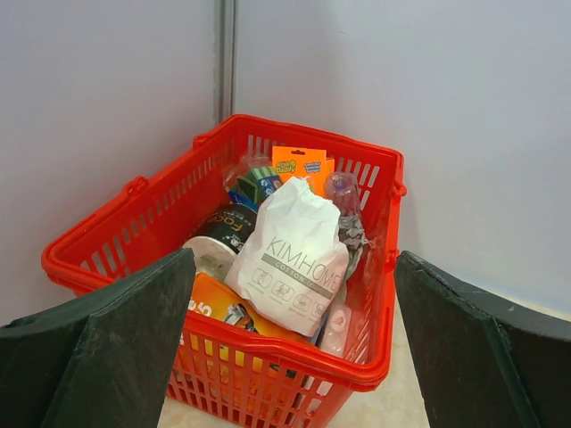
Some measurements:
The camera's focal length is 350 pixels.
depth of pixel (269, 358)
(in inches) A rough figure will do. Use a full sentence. Relative to the camera, pixel (269, 358) sits at a depth of 11 in.
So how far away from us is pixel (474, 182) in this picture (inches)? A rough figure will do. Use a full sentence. The estimated depth of pixel (474, 182) from the camera is 24 in.
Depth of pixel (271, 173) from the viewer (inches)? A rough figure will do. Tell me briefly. Pixel (271, 173) sits 24 in from the camera.
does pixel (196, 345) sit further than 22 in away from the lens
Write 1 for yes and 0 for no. 0
